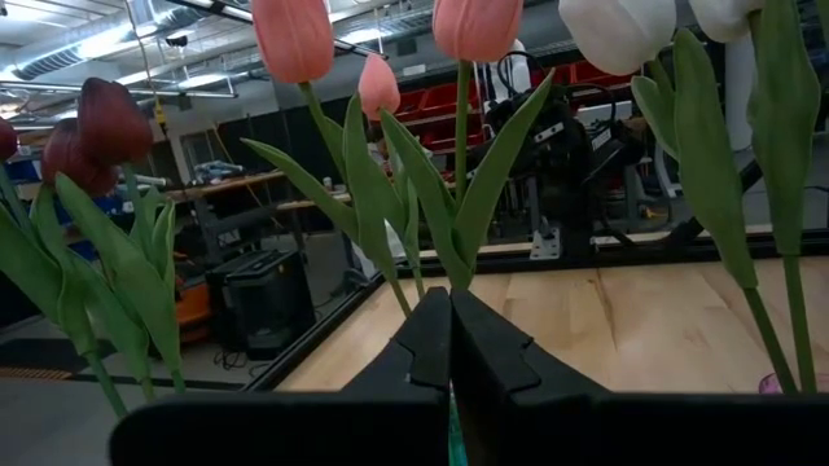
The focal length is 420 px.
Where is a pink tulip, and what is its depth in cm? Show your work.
Location: (292, 25)
Edge pixels: (258, 42), (333, 42)
Span in the image = 333 - 258 = 75 px
True span ≈ 3.0 cm
Depth = focal length * true span / span in the image = 420 * 3.0 / 75 = 16.8 cm
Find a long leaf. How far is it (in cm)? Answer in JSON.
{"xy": [473, 219], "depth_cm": 21.4}
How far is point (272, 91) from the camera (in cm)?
479.7
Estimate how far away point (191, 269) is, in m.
2.785
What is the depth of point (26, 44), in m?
4.055
